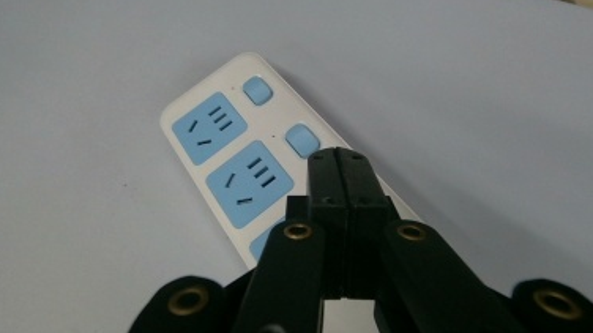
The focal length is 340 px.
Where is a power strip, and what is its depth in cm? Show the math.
Location: (234, 163)
Edge pixels: (204, 193), (301, 98)
Apparent size = √((301 − 204)² + (193 − 98)²) = 136 px
Physical size ≈ 6.9 cm
Depth = focal length × physical size / apparent size = 340 × 6.9 / 136 = 17.2 cm
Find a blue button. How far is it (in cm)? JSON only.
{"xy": [303, 139], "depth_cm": 16.8}
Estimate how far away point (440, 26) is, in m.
0.216
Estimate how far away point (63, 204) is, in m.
0.219
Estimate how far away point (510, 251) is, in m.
0.154
